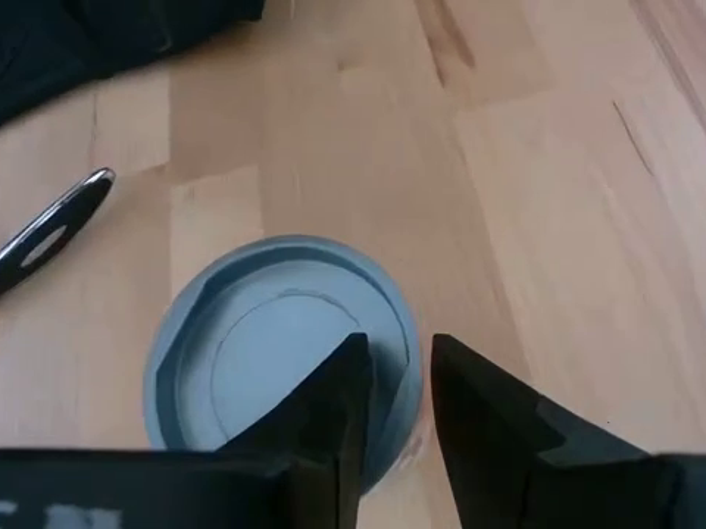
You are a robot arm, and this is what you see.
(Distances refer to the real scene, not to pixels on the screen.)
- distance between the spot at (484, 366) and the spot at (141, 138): 0.233 metres
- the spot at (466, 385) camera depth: 0.079 metres
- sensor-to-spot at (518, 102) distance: 0.215 metres
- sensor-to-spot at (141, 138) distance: 0.255 metres
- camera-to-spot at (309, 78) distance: 0.246 metres
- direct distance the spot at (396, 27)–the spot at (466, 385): 0.221 metres
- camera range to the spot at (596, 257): 0.183 metres
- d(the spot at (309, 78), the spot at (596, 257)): 0.162 metres
